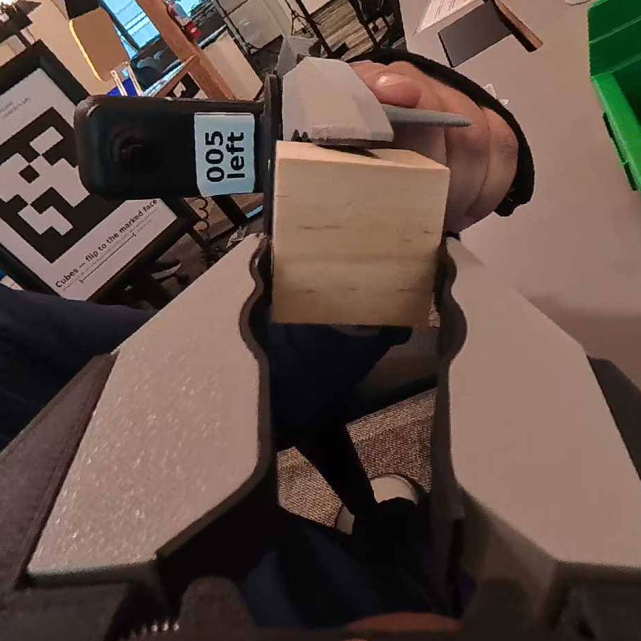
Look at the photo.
Next, the distance between pixel (377, 400) and pixel (166, 363). Answer in mm. Tell me briefly.
=> About 411 mm.
Next, the distance between pixel (608, 409) and pixel (581, 387). Answer in mm. Tell me briefly.
=> About 6 mm.
Next, the distance between pixel (71, 632) and pixel (566, 583). Answer in mm. Tell me briefly.
=> About 53 mm.
From the camera's point of view, is pixel (377, 400) or pixel (608, 409) farther away? Answer in a sentence.
=> That would be pixel (377, 400).
